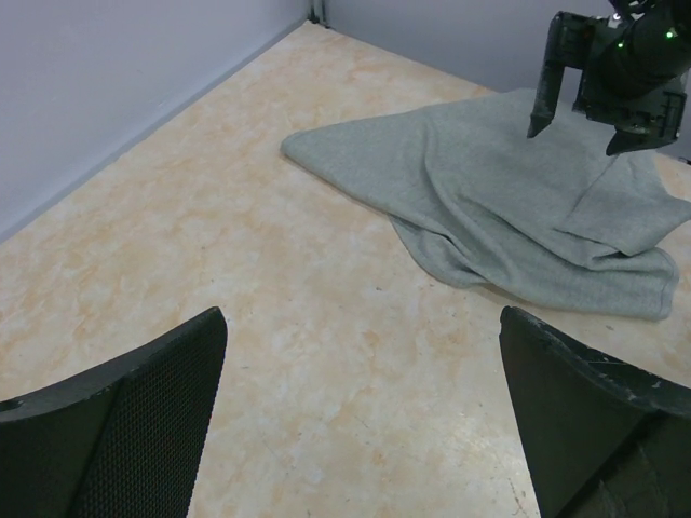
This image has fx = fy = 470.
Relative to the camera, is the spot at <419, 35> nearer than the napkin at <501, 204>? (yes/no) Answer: No.
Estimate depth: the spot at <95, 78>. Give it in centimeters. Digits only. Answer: 59.1
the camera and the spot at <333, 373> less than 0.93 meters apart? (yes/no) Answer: Yes.
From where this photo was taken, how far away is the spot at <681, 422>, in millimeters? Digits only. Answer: 62
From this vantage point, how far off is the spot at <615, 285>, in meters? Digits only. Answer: 0.483
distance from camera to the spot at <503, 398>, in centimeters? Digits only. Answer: 42.3
